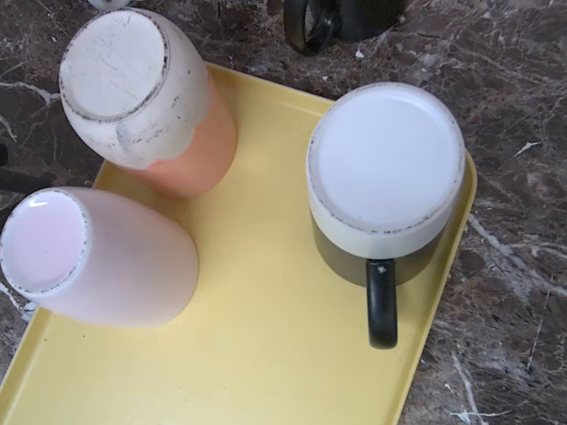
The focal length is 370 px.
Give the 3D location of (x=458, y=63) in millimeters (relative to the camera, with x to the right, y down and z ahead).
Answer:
(129, -102, 285)

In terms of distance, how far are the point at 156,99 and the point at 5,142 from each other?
0.232 metres

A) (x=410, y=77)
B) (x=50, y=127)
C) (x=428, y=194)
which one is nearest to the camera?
(x=428, y=194)

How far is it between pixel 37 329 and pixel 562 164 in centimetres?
39.7

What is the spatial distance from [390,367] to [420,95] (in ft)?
0.514

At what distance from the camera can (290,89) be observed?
288mm

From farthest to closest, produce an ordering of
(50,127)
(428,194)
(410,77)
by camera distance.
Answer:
(50,127) > (410,77) > (428,194)

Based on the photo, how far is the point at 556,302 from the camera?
23.0 cm

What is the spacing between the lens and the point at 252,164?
291 mm

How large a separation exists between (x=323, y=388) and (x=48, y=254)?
0.587 feet

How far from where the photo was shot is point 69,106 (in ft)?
0.707

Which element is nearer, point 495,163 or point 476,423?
point 476,423

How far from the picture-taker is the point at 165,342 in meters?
0.267

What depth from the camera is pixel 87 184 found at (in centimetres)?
31.8

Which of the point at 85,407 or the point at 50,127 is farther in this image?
the point at 50,127

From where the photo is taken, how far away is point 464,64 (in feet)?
0.931

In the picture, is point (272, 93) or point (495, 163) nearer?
point (495, 163)

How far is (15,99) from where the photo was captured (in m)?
0.357

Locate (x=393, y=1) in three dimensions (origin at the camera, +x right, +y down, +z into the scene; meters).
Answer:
(0.078, -0.139, 0.278)

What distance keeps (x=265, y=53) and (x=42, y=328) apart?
0.273 meters

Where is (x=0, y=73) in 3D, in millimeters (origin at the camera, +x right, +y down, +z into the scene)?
(-273, -124, 369)

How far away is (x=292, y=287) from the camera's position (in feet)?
0.855

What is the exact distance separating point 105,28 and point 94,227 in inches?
4.52
